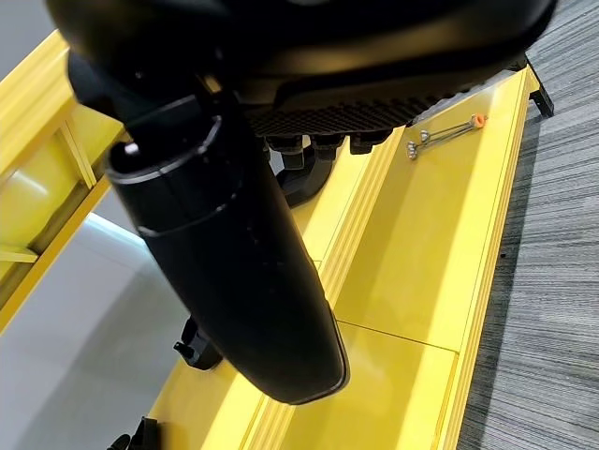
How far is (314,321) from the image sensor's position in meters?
0.082

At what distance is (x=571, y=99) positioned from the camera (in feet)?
2.986

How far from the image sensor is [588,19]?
3.343 feet

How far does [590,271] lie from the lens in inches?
25.00

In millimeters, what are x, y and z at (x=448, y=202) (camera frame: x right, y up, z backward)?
(370, 73, -696)

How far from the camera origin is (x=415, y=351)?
0.558 m

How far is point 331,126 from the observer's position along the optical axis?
75 millimetres

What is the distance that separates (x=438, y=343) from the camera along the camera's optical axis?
1.754 ft

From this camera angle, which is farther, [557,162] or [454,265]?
[557,162]

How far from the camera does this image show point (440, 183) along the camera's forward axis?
75.0 centimetres

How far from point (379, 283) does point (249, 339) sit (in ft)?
2.218

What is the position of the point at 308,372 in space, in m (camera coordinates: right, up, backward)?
(0.003, -0.044, -0.089)

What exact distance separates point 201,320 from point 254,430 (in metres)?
0.344

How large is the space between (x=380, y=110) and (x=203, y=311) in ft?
0.214

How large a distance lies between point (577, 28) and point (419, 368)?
56.00 inches

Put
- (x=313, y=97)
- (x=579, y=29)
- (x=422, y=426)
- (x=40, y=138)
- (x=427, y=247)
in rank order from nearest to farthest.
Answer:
(x=313, y=97)
(x=40, y=138)
(x=422, y=426)
(x=427, y=247)
(x=579, y=29)

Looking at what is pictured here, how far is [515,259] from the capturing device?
78.2 cm

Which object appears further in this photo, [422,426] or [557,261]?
[557,261]

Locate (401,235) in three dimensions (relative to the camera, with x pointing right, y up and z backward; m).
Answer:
(0.273, -0.008, -0.744)

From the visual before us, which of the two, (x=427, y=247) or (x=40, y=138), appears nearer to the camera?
(x=40, y=138)

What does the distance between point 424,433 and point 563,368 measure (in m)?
0.364

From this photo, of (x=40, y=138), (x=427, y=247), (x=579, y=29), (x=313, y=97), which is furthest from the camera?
(x=579, y=29)
